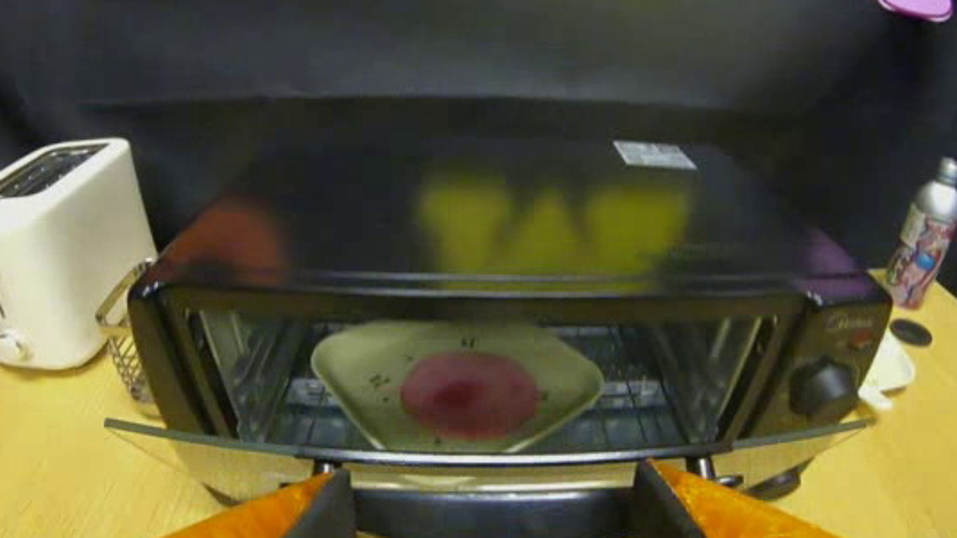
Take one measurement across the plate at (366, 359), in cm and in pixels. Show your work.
Real size ≈ 16.1 cm
Edge pixels: (324, 385), (598, 390)
Apparent size = √((598 - 324)² + (390 - 385)²) = 274 px
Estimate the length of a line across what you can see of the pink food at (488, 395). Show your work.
Real size ≈ 7.8 cm
Edge pixels: (402, 395), (538, 395)
Apparent size = 538 - 402 = 136 px
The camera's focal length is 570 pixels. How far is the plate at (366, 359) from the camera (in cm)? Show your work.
Distance from the camera = focal length × real size / apparent size = 570 × 16.1 / 274 = 33.5 cm
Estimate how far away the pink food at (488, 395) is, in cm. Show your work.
Distance from the camera = focal length × real size / apparent size = 570 × 7.8 / 136 = 32.7 cm
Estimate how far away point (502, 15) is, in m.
0.568
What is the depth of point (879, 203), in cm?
72.6
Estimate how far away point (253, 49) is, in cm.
54.0
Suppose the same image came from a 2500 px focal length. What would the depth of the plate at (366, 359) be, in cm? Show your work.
Distance from the camera = focal length × real size / apparent size = 2500 × 16.1 / 274 = 146.9 cm
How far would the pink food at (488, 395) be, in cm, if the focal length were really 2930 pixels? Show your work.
Distance from the camera = focal length × real size / apparent size = 2930 × 7.8 / 136 = 168.0 cm
